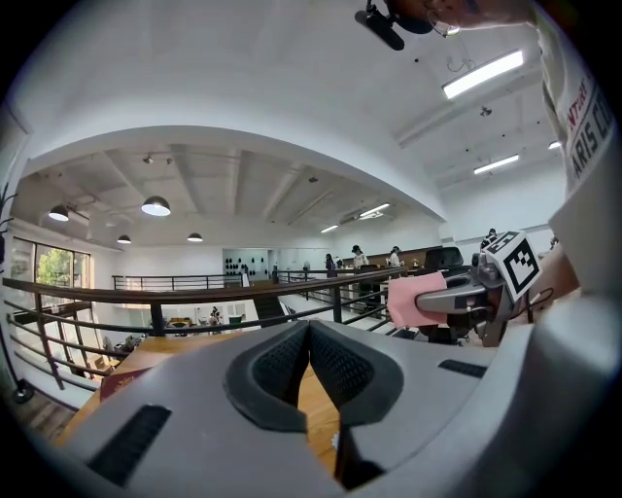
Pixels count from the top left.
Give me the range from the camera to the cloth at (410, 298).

It's about 20.1 cm away.

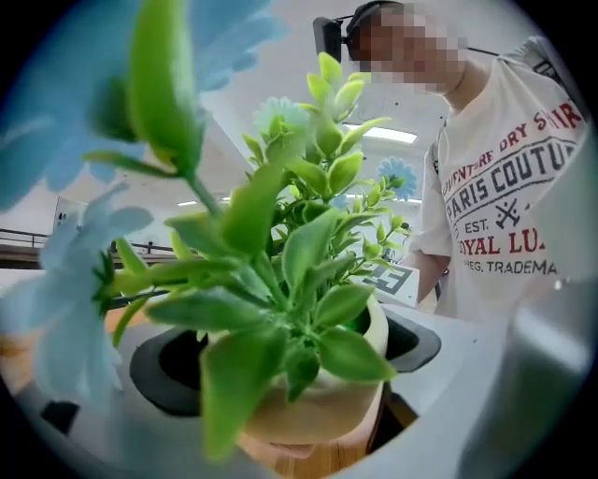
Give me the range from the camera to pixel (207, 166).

It's about 323.2 cm away.

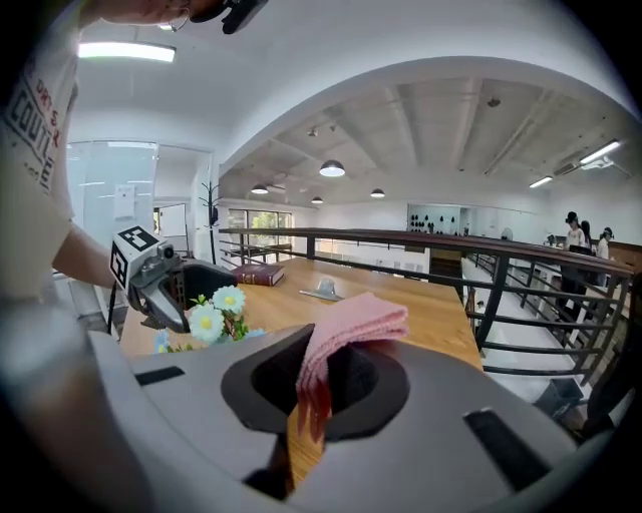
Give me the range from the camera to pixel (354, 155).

It's about 441.9 cm away.

